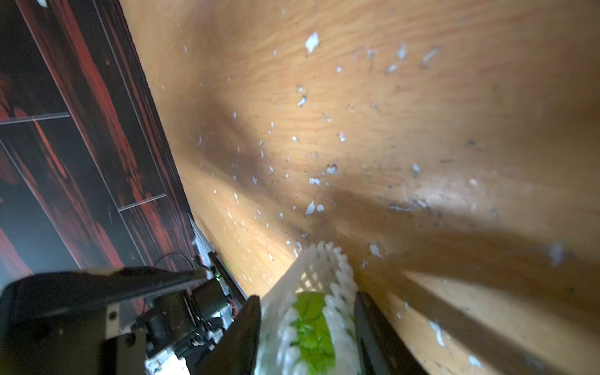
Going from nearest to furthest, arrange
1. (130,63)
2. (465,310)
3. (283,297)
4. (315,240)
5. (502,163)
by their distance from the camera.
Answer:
1. (502,163)
2. (465,310)
3. (283,297)
4. (315,240)
5. (130,63)

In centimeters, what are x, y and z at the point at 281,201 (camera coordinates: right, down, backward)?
(-1.6, 1.1, -15.7)

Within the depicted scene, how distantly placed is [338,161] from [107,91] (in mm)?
658

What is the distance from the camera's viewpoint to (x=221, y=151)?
0.745 feet

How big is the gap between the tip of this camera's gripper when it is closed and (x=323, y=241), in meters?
0.042

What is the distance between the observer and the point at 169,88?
321 mm

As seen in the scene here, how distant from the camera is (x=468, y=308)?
0.245 feet

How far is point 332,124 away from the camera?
9.6cm

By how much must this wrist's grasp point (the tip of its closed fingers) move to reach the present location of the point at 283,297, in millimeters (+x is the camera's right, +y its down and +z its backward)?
(-10, -2, -3)

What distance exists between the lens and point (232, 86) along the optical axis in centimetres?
15.9

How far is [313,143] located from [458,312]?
89 millimetres

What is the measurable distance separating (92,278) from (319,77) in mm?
149

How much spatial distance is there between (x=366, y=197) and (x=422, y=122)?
1.47 inches

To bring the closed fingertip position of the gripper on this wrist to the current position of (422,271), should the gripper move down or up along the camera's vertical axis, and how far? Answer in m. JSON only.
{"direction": "up", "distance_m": 0.019}

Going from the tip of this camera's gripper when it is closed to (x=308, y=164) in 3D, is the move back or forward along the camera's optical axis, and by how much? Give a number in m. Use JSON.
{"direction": "forward", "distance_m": 0.023}

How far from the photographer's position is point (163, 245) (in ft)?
2.135

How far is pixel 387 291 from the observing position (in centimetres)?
10.3

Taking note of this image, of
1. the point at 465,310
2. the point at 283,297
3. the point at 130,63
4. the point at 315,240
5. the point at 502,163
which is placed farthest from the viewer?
the point at 130,63

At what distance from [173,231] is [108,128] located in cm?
31.1

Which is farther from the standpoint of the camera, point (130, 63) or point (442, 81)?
point (130, 63)

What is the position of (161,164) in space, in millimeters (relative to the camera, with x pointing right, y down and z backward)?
(-409, -56, -601)

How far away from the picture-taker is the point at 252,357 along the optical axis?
7.5 centimetres

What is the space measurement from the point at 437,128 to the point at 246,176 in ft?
0.528

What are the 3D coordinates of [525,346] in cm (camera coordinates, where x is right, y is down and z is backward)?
(6.9, 4.7, -6.5)

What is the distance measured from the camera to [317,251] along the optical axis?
0.122 m

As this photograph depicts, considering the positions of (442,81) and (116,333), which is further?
(116,333)

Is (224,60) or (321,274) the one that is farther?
(224,60)
